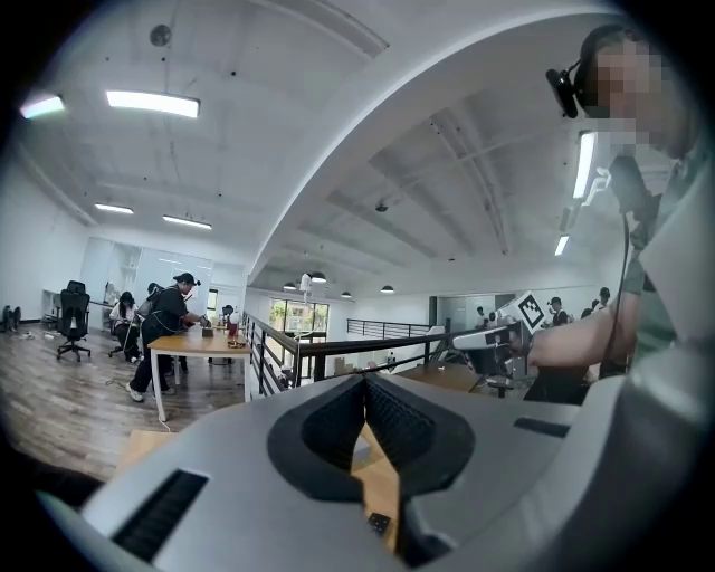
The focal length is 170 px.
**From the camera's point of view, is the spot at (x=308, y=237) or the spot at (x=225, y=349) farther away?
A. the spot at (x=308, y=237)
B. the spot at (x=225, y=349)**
A

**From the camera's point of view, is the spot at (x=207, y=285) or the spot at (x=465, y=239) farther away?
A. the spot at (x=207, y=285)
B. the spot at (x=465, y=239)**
B

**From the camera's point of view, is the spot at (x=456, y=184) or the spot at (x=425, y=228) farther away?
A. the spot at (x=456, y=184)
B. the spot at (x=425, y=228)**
B

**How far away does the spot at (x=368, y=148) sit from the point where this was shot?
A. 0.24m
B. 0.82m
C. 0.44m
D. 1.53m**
B

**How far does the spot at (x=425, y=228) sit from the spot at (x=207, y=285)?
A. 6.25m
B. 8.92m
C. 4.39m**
A

